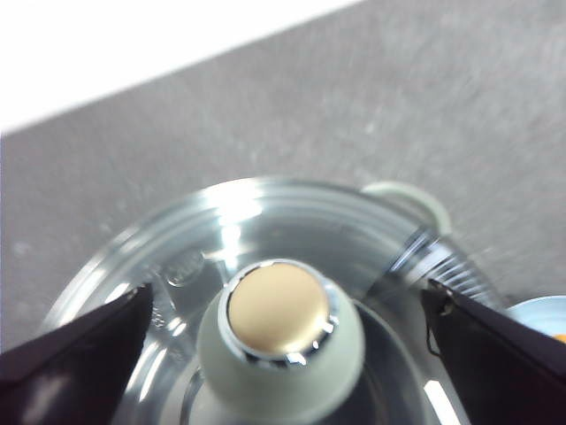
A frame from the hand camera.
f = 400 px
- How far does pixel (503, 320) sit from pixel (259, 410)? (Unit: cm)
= 9.3
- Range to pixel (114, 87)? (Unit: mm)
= 583
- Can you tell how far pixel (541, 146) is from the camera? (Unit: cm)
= 48.5
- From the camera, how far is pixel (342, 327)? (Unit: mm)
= 166
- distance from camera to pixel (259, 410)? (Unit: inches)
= 5.9
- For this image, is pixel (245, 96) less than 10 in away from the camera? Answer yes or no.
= No.
